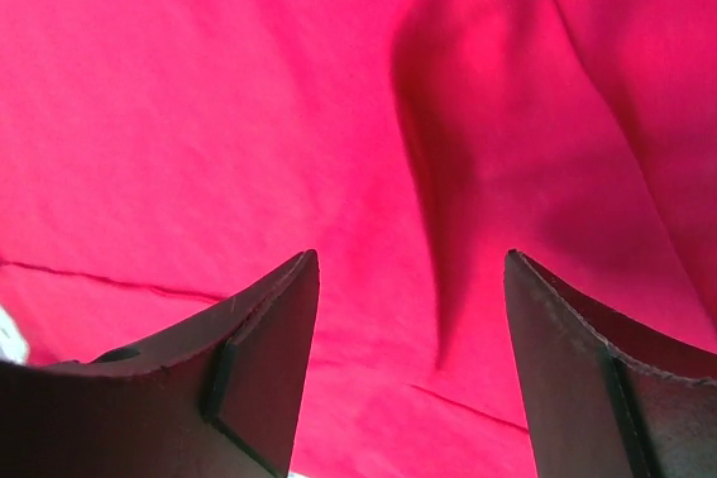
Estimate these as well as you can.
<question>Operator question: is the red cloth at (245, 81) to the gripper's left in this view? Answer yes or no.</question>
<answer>yes</answer>
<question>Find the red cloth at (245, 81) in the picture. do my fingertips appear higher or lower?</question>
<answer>lower</answer>
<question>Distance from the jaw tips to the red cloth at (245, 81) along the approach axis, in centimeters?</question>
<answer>8.8 centimetres</answer>
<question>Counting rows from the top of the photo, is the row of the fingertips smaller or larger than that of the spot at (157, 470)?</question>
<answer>smaller</answer>
